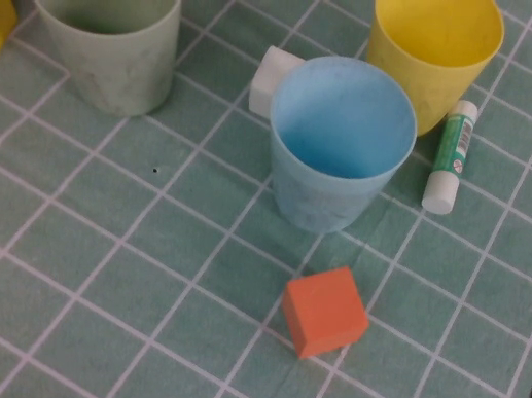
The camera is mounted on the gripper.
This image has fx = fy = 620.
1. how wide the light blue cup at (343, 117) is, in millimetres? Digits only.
76
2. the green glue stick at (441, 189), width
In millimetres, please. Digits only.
19
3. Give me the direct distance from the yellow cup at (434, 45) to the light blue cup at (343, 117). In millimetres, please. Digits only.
99
